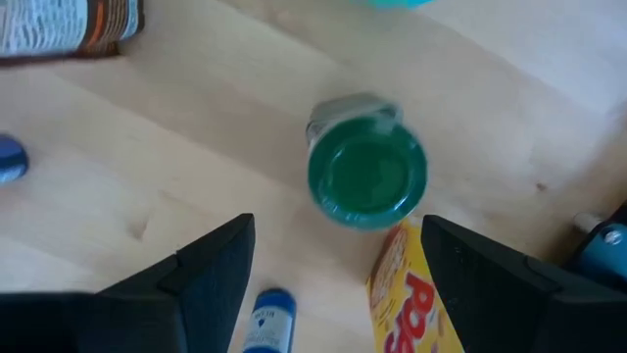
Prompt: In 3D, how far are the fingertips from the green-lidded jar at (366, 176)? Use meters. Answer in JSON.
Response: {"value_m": 0.021}

